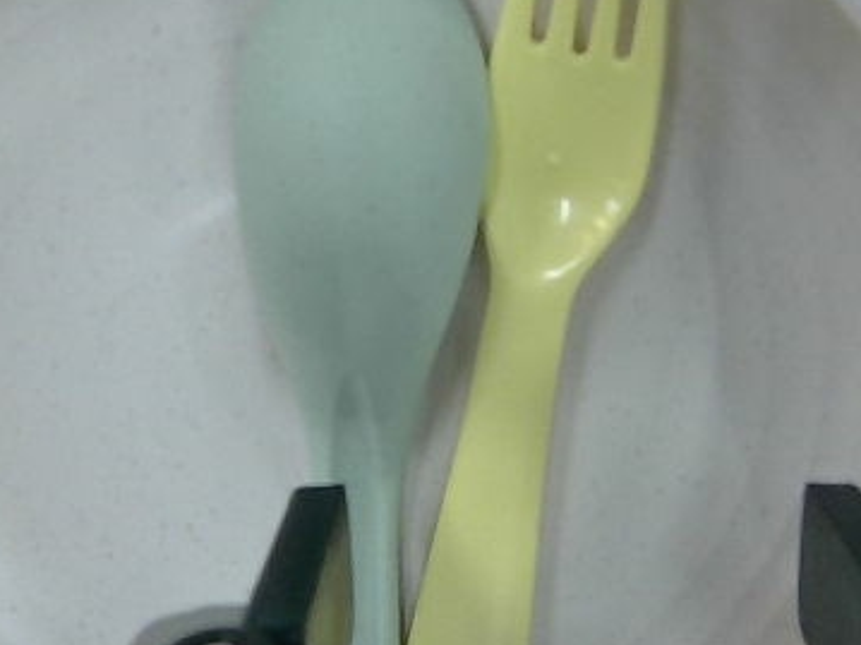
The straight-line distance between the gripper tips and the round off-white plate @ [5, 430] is 0.096 m.
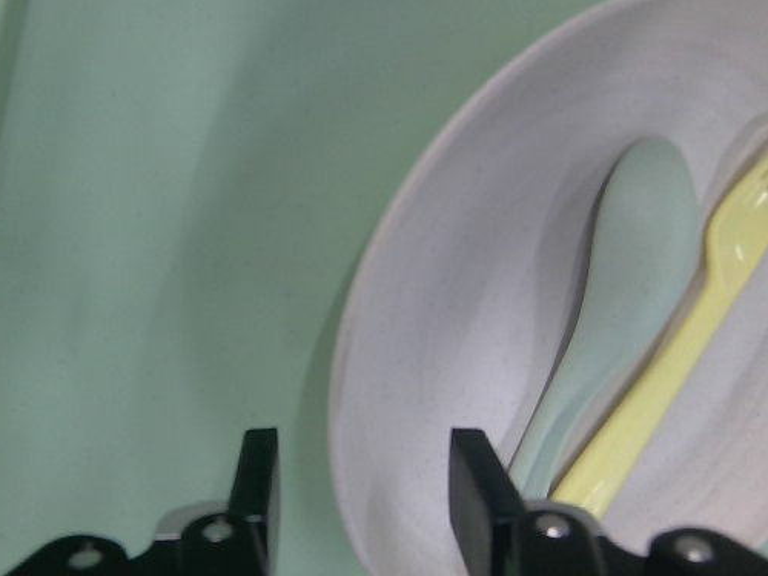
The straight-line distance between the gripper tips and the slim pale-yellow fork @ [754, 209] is 0.157 m.
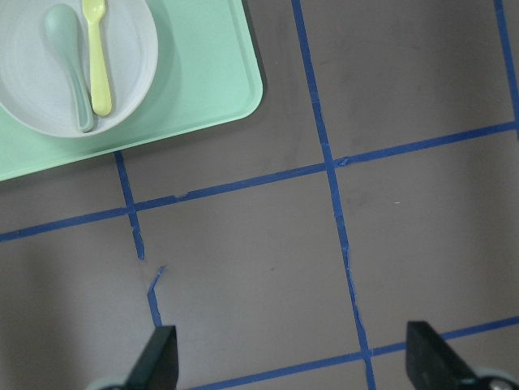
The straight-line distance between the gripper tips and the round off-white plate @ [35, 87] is 0.430 m.
